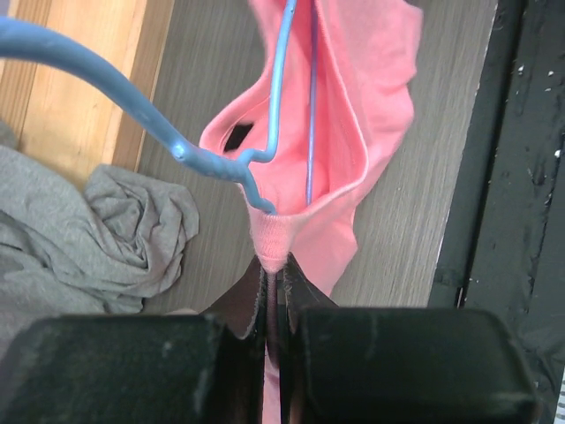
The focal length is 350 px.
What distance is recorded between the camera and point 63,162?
20.32 inches

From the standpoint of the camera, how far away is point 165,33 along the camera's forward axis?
489mm

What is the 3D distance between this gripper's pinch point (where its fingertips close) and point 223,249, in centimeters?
30.8

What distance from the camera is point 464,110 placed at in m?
0.386

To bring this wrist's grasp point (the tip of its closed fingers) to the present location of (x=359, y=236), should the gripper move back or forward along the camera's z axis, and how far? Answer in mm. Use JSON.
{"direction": "forward", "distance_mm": 256}

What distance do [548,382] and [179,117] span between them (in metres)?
0.526

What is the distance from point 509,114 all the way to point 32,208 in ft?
1.830

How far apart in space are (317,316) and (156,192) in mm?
462

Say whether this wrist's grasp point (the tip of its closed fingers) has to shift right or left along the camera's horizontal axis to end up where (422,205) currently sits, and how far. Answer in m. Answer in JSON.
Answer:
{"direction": "right", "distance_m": 0.160}

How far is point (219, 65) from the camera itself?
1.534ft

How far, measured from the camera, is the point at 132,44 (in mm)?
446

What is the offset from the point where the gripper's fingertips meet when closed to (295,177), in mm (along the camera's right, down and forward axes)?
(10, -37, 36)

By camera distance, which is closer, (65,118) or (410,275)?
(410,275)

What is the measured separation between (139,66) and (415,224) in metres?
0.404

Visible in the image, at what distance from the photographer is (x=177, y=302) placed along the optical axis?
1.502 feet

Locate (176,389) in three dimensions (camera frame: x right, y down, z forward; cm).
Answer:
(-0.9, 1.5, 2.9)

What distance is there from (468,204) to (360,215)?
119 millimetres

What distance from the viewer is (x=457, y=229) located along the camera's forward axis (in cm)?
38.6

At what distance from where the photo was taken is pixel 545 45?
0.369 metres

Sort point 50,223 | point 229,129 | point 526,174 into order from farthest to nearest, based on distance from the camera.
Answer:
1. point 50,223
2. point 526,174
3. point 229,129

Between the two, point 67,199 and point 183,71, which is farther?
point 183,71

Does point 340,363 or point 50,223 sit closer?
point 340,363

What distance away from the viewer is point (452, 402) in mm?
29

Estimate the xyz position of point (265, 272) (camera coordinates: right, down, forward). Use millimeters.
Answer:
(-6, 20, 116)

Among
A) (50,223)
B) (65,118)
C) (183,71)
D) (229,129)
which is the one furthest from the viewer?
(65,118)

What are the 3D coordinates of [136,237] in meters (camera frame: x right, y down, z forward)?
(-0.178, 0.028, 0.418)
